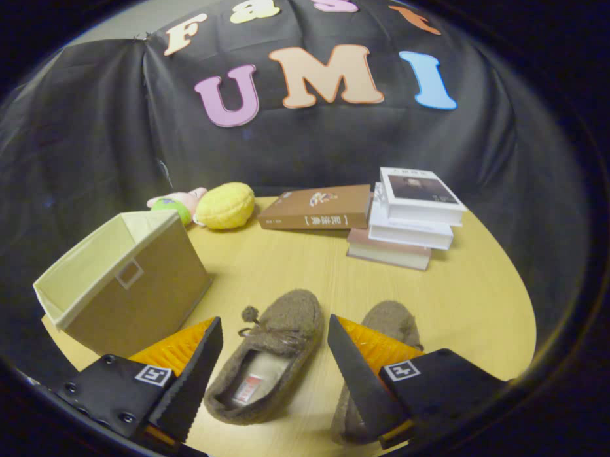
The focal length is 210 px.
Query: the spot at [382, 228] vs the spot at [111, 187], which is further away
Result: the spot at [111, 187]
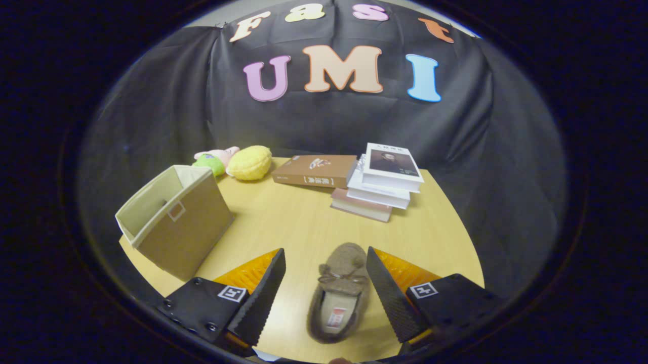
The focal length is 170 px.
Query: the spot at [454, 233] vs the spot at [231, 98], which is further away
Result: the spot at [231, 98]
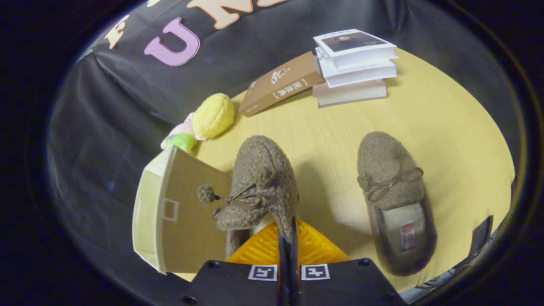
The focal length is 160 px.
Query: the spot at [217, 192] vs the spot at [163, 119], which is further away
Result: the spot at [163, 119]
